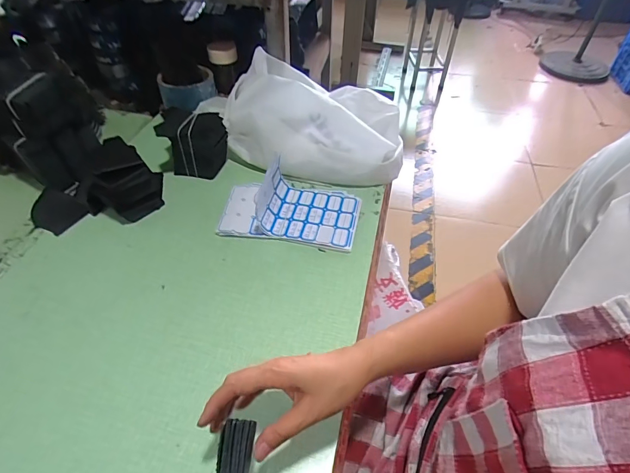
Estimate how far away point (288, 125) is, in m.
0.64
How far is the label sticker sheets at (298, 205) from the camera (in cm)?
61.0
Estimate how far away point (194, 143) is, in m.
0.64
